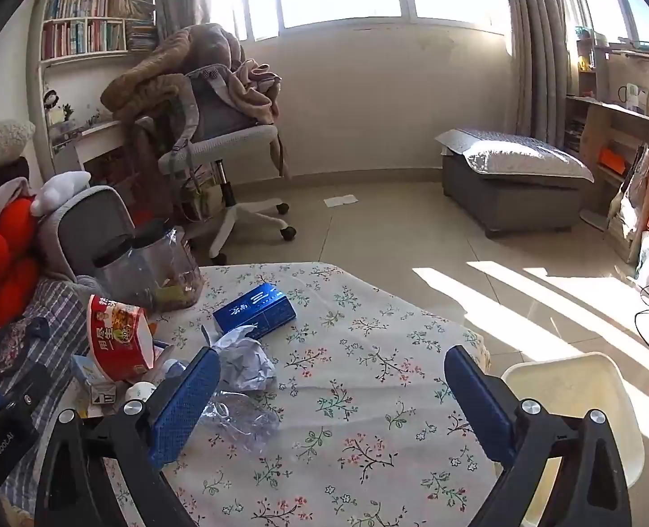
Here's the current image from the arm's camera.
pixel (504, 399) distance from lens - 6.4 centimeters
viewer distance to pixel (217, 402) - 25.4 centimeters
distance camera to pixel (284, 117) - 154.8 centimeters
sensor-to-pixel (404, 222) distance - 117.3 centimeters
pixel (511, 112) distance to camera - 112.1 centimeters
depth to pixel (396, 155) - 157.8 centimeters
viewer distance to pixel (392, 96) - 137.4 centimeters
